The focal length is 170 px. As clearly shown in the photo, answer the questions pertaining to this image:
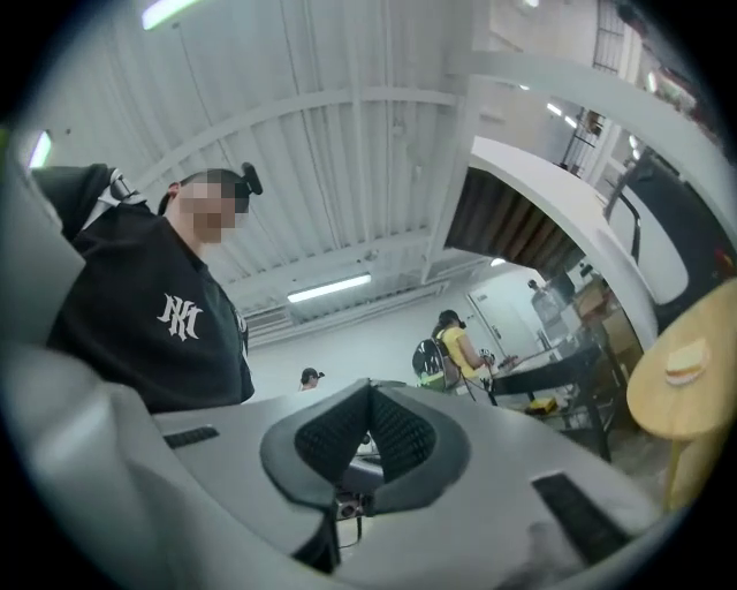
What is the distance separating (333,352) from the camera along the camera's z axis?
3294 mm

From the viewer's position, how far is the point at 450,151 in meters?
1.35

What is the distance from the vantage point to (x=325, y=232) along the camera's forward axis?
197.0 centimetres

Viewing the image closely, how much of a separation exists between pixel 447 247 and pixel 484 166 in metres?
1.27

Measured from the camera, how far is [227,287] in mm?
2161

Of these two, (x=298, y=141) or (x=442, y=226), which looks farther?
(x=442, y=226)

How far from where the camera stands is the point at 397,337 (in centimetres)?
343.2

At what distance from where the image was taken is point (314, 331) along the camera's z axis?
3.46 metres

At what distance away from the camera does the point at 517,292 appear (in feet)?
11.91

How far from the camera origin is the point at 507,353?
301.6 cm

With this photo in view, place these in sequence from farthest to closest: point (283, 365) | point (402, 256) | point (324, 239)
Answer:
point (283, 365) → point (402, 256) → point (324, 239)

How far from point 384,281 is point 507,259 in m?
2.15

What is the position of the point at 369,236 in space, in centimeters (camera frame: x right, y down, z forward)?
(0.1, -72.5, 213.7)

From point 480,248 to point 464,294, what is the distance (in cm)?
160.5

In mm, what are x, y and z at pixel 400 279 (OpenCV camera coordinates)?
(556, -262, 3070)

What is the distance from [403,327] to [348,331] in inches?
44.88

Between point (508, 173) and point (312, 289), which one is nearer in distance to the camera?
point (508, 173)
